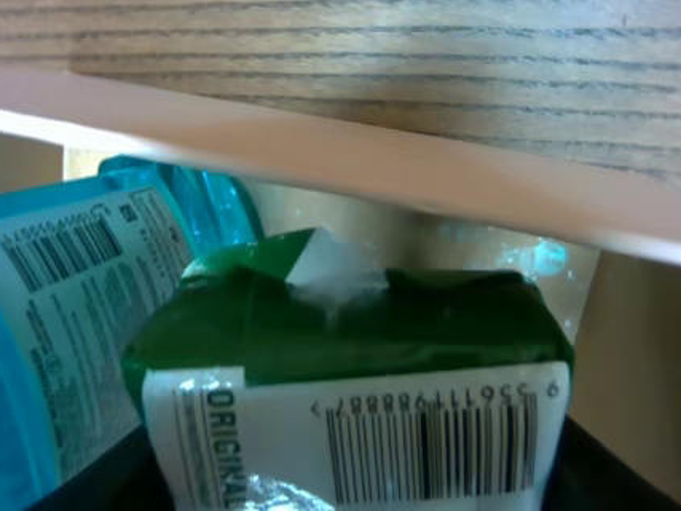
Relative to the camera, the translucent teal bottle at pixel x=11, y=285 sits at a depth of 8.8 cm.
The gripper-frame move from the fingertips to the small packet at pixel x=348, y=385 is 0.1 cm to the left, 2.7 cm up and 2.3 cm back.
For a straight-on approach to the translucent teal bottle at pixel x=11, y=285, shift the end effector 5.8 cm to the left and 2.5 cm up.
